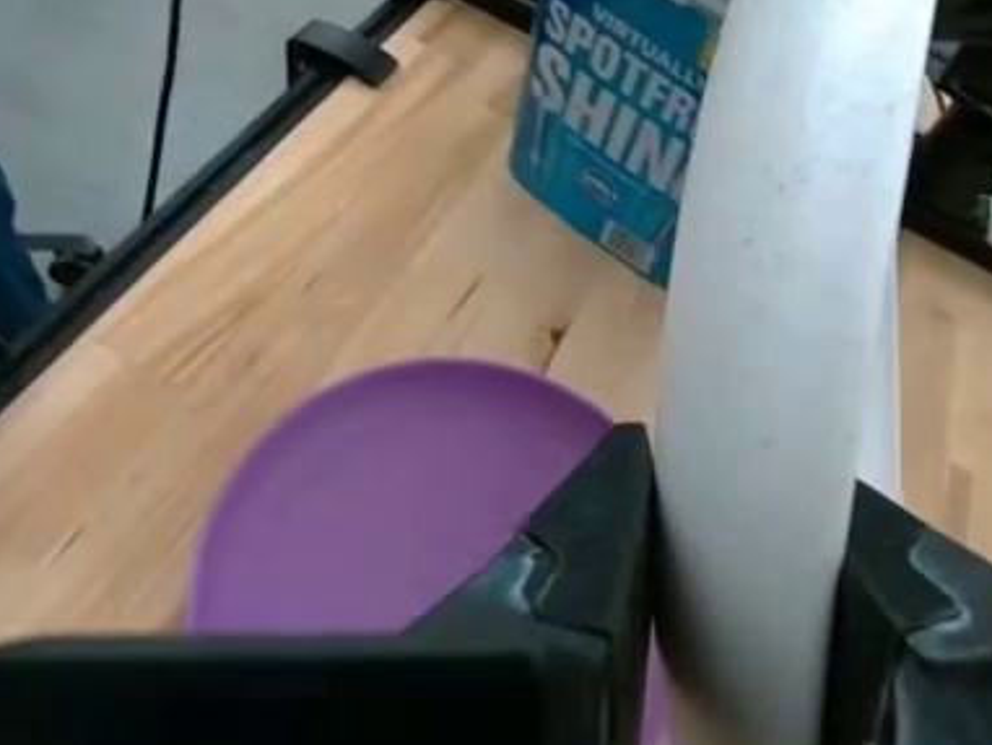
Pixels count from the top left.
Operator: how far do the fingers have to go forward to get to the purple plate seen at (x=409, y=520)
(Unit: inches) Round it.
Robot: 8 inches
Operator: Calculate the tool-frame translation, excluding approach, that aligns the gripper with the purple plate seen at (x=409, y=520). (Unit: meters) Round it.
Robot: left by 0.10 meters, then down by 0.14 meters
